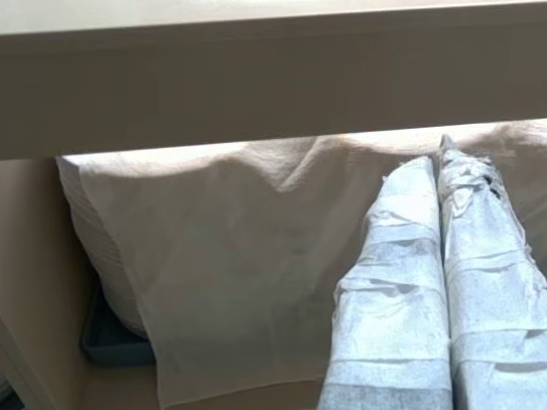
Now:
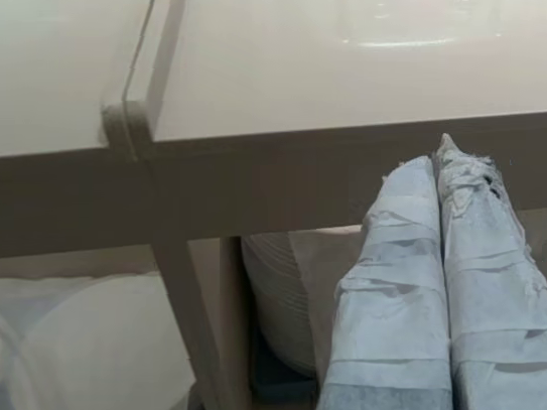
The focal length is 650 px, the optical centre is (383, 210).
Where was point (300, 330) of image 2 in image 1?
[124, 288]
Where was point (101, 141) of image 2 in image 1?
out of view
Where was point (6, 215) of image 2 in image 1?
out of view
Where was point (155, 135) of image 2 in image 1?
out of view
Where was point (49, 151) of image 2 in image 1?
out of view
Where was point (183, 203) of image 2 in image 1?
out of view
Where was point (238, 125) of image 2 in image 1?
out of view
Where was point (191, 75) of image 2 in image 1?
out of view
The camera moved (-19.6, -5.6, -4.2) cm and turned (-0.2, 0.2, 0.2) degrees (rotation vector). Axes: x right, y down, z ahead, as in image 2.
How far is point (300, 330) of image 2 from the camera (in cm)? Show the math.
Match in image 1: (124, 288)
Lens distortion: small
Without the rotation = (124, 288) rotated by (0.2, -0.2, -0.2) degrees = (122, 287)
Parallax in x = 122 - 300 = -178 px
Pixels from centre = 122 - 383 = -261 px
Depth = (focal length * move right - pixels from centre * move ahead) / parallax = (650 * (-19.6) - (-261) * (-4.2)) / (-178) = (-12740 - 1096.2) / (-178) = -13836.2 / (-178) = 77.7 cm
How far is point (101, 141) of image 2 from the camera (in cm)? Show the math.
Match in image 1: out of view, so can't triangulate
Estimated depth: about 43.6 cm
